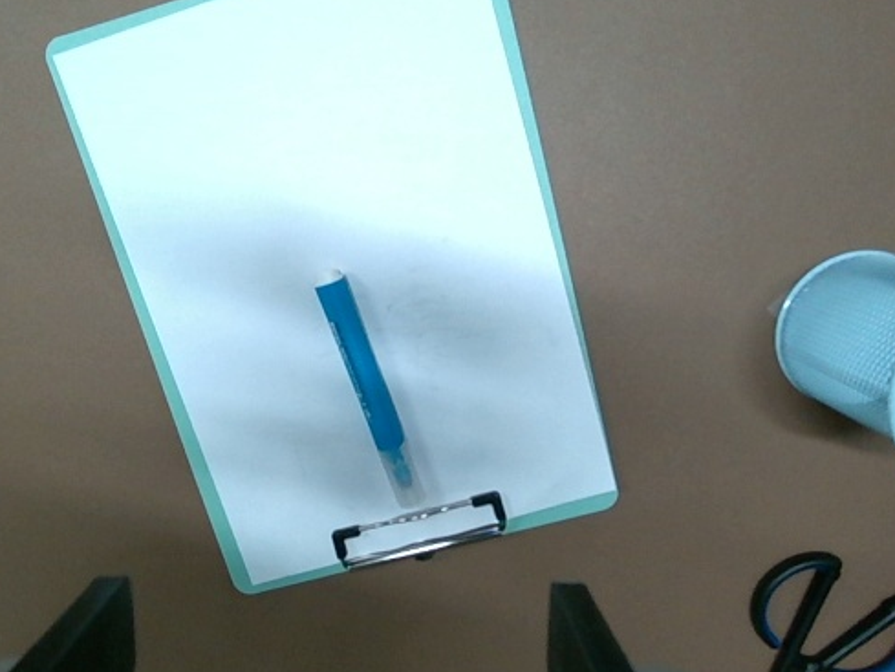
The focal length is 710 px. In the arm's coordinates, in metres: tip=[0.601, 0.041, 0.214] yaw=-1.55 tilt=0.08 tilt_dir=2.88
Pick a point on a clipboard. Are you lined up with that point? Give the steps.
Clipboard: pixel (290, 123)
Spot straight below the gripper: (378, 382)
Error right in the picture ≈ -0.042 m
Error up in the picture ≈ 0.129 m
Picture right, in the arm's axes = (cos(yaw), sin(yaw)) = (cos(-1.55), sin(-1.55)) = (0.021, -1.000)
Picture up, in the arm's axes = (-sin(yaw), cos(yaw)) = (1.000, 0.021)
Move = error right * picture right + error up * picture up = -0.042 * (0.021, -1.000) + 0.129 * (1.000, 0.021) = (0.128, 0.045) m
New position = tip + move = (0.601, 0.041) + (0.128, 0.045) = (0.729, 0.086) m
Distance to move = sqrt(0.128^2 + 0.045^2) = 0.136 m
Lined up (within 0.02 m)? 0.136 >= 0.02, so no
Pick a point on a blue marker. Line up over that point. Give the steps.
Blue marker: pixel (335, 292)
Spot straight below the gripper: (378, 382)
Error right in the picture ≈ -0.021 m
Error up in the picture ≈ 0.047 m
Picture right, in the arm's axes = (cos(yaw), sin(yaw)) = (cos(-1.55), sin(-1.55)) = (0.021, -1.000)
Picture up, in the arm's axes = (-sin(yaw), cos(yaw)) = (1.000, 0.021)
Move = error right * picture right + error up * picture up = -0.021 * (0.021, -1.000) + 0.047 * (1.000, 0.021) = (0.047, 0.022) m
New position = tip + move = (0.601, 0.041) + (0.047, 0.022) = (0.648, 0.063) m
Distance to move = sqrt(0.047^2 + 0.022^2) = 0.052 m
Lined up before the move (within 0.02 m)? 0.052 >= 0.02, so no
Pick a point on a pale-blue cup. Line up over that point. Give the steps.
Pale-blue cup: pixel (875, 328)
Spot straight below the gripper: (378, 382)
Error right in the picture ≈ 0.210 m
Error up in the picture ≈ 0.039 m
Picture right, in the arm's axes = (cos(yaw), sin(yaw)) = (cos(-1.55), sin(-1.55)) = (0.021, -1.000)
Picture up, in the arm's axes = (-sin(yaw), cos(yaw)) = (1.000, 0.021)
Move = error right * picture right + error up * picture up = 0.210 * (0.021, -1.000) + 0.039 * (1.000, 0.021) = (0.043, -0.209) m
New position = tip + move = (0.601, 0.041) + (0.043, -0.209) = (0.644, -0.168) m
Distance to move = sqrt(0.043^2 + (-0.209)^2) = 0.213 m
Lined up before the move (within 0.02 m)? 0.213 >= 0.02, so no
